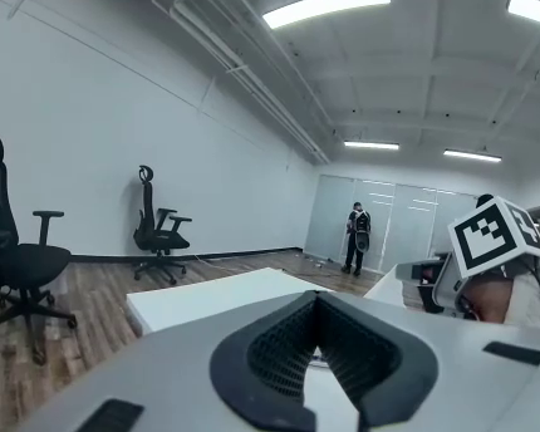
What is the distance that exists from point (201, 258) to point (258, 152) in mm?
2062

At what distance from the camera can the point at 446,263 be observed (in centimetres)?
14.5

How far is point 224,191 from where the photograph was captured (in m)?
3.050

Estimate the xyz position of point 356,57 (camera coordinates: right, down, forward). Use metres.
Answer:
(1.274, -2.602, 2.257)

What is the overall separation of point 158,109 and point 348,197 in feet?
14.399

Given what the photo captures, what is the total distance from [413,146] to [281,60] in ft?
12.406

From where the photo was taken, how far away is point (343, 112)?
153.68 inches

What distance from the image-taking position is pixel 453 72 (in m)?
1.480

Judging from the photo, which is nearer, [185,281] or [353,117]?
[185,281]

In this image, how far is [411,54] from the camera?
1.723 metres

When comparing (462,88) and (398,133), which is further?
(398,133)

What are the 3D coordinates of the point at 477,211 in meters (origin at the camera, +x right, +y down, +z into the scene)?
(0.196, 0.000, 0.115)

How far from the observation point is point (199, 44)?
82.13 inches

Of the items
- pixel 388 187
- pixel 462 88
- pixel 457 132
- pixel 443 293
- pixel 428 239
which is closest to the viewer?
pixel 443 293

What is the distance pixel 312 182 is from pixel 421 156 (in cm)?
302.8

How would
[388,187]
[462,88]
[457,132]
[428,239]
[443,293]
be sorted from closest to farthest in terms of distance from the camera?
[443,293] < [462,88] < [457,132] < [428,239] < [388,187]

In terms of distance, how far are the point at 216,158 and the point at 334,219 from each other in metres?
3.328

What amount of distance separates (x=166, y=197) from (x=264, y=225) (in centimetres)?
201.7

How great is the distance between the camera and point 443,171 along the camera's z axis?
3266 mm

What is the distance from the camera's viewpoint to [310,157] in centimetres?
492.4

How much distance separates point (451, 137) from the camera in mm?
2898

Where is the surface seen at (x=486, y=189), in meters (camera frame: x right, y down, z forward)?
(4.944, -0.551, 2.595)

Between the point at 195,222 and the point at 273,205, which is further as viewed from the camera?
the point at 273,205
